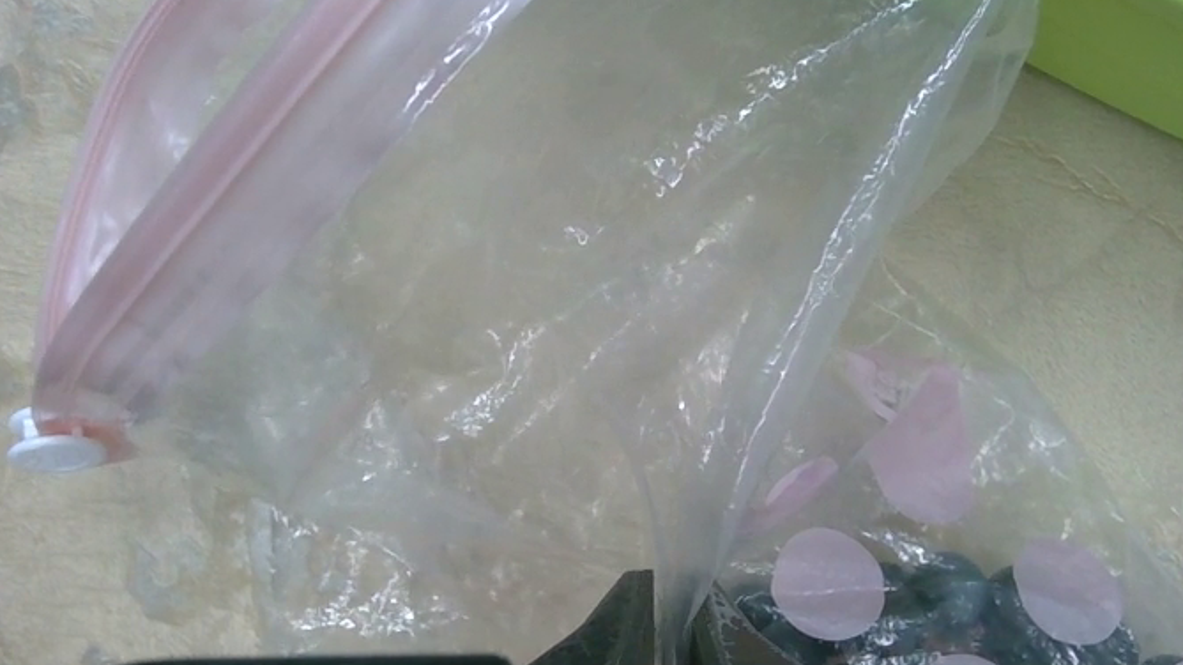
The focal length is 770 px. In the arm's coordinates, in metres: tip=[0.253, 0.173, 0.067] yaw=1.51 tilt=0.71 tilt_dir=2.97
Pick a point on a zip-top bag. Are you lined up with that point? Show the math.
Zip-top bag: pixel (504, 275)
Going straight down, the gripper lands at: (647, 519)
Offset right in the image: about -0.037 m
Offset up in the image: about 0.064 m
Image right, in the arm's axes = (cos(yaw), sin(yaw)) = (cos(1.51), sin(1.51)) = (0.061, 0.998)
Image up, in the arm's axes = (-sin(yaw), cos(yaw)) = (-0.998, 0.061)
Move = offset right * image right + offset up * image up = -0.037 * (0.061, 0.998) + 0.064 * (-0.998, 0.061) = (-0.066, -0.033) m
New position = tip + move = (0.253, 0.173) + (-0.066, -0.033) = (0.187, 0.140) m
Distance to move = sqrt((-0.066)^2 + (-0.033)^2) = 0.074 m
Lined up (within 0.02 m)? 0.074 >= 0.02, so no
